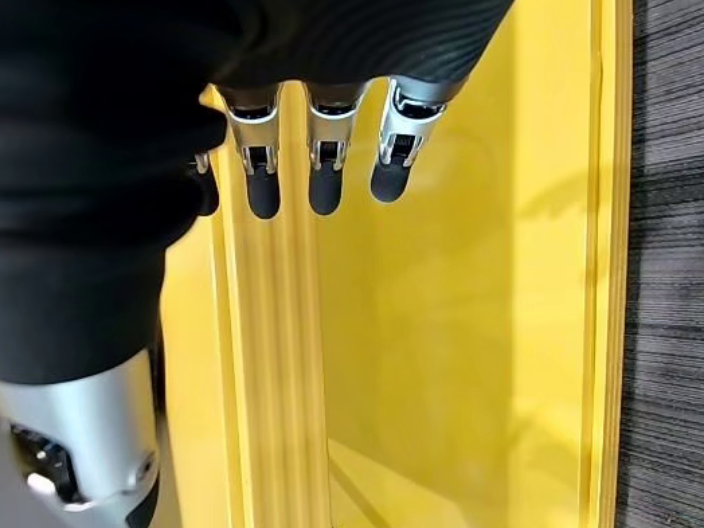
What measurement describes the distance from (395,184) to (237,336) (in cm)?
7.6

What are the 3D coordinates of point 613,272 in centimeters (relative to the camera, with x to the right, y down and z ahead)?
(18.3, 0.6, 32.0)

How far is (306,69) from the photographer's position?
77 millimetres

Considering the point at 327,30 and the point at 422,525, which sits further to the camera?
the point at 422,525

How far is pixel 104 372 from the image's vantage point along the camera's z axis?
5.9 centimetres

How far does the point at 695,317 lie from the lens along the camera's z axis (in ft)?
1.32

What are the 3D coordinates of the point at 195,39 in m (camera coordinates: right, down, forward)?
(-0.019, -0.027, 0.050)

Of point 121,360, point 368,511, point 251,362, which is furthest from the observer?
point 368,511

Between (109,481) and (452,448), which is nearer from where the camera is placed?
(109,481)

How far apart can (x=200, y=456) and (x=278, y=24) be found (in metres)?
0.16

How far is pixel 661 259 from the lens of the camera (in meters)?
0.42

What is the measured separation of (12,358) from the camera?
0.05 metres

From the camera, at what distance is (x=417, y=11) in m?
0.07

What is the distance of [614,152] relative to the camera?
0.31m

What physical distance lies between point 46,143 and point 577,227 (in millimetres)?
344

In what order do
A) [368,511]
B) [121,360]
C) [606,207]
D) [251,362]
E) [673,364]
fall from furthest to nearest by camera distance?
1. [368,511]
2. [673,364]
3. [606,207]
4. [251,362]
5. [121,360]

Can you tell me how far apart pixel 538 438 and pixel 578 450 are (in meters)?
0.03

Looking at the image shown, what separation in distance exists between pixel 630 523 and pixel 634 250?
281mm

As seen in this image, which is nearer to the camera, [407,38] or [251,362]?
[407,38]

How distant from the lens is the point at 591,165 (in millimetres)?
318

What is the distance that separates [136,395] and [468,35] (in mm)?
85

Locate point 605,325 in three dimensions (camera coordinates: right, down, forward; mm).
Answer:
(179, 45, 319)

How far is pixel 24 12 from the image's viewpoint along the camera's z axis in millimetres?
37
